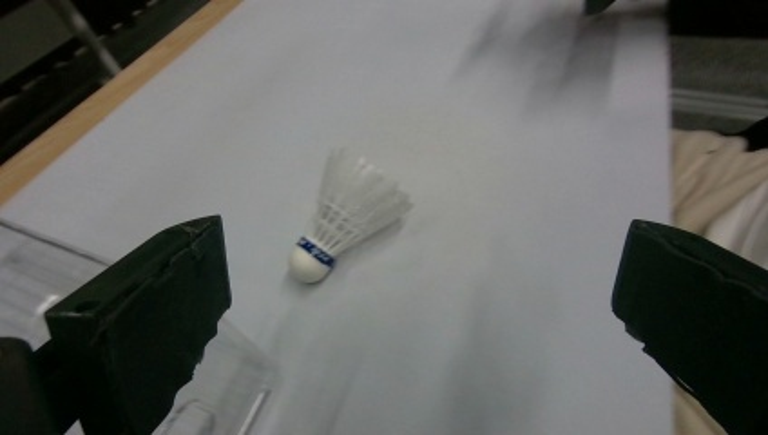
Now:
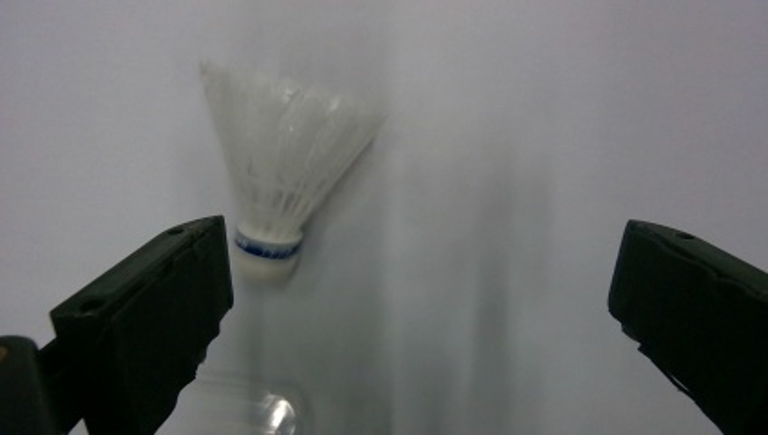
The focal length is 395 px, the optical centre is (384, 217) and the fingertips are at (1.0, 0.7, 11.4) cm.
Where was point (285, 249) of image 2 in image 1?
[326, 254]
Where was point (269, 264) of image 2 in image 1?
[311, 260]
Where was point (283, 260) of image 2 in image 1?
[321, 260]
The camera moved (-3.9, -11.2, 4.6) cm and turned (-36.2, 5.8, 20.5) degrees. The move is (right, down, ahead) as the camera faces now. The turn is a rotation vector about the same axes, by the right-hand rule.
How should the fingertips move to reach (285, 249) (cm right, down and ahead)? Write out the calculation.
Match in image 1: (326, 254)
Lens distortion: small
With the camera's turn undone = (326, 254) rotated by (36.2, -5.8, -20.5) degrees = (242, 17)
Disparity in y = 17 - 249 = -232 px
Pixels from centre = 17 - 217 = -200 px
Depth = (focal length · move down - pixels from centre · move ahead) / disparity = (395 · (-11.2) - (-200) · 4.6) / (-232) = (-4424 - (-920)) / (-232) = -3504 / (-232) = 15.1 cm
Right of the camera = (x - centre x) · depth / focal length = (285 - 384) · 15.1 / 395 = -3.8 cm
Down from the camera = (y - centre y) · depth / focal length = (249 - 217) · 15.1 / 395 = 1.2 cm
From the fingertips = (right, down, depth) - fingertips = (-3.8, 1.2, 15.1) - (1.0, 0.7, 11.4) = (-4.8, 0.5, 3.7) cm
If I closed now, would that point be between the fingertips? no
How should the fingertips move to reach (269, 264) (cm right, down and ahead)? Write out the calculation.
Match in image 1: (311, 260)
Lens distortion: small
With the camera's turn undone = (311, 260) rotated by (36.2, -5.8, -20.5) degrees = (230, 30)
Disparity in y = 30 - 264 = -234 px
Pixels from centre = 30 - 217 = -187 px
Depth = (focal length · move down - pixels from centre · move ahead) / disparity = (395 · (-11.2) - (-187) · 4.6) / (-234) = (-4424 - (-860.2)) / (-234) = -3563.8 / (-234) = 15.2 cm
Right of the camera = (x - centre x) · depth / focal length = (269 - 384) · 15.2 / 395 = -4.4 cm
Down from the camera = (y - centre y) · depth / focal length = (264 - 217) · 15.2 / 395 = 1.8 cm
From the fingertips = (right, down, depth) - fingertips = (-4.4, 1.8, 15.2) - (1.0, 0.7, 11.4) = (-5.4, 1.1, 3.8) cm
If I closed now, would that point be between the fingertips? no
